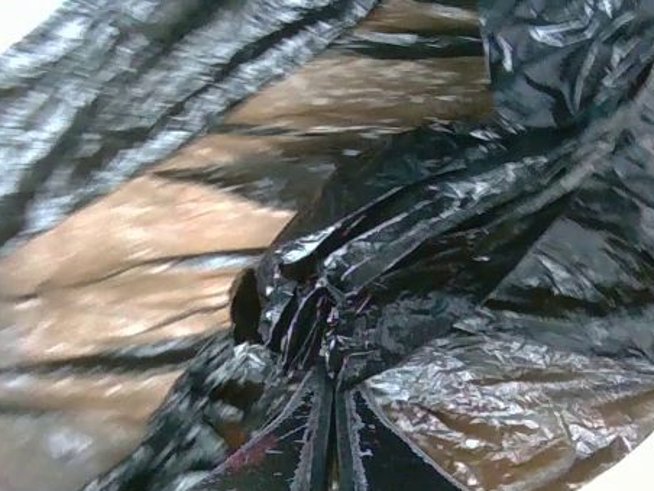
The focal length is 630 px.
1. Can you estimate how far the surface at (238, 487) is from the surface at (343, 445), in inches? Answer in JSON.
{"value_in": 0.9}
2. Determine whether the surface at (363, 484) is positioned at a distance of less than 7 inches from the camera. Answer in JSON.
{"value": true}
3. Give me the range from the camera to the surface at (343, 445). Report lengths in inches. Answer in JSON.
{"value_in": 3.7}
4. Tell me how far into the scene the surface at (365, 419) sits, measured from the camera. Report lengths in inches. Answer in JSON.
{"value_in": 4.1}
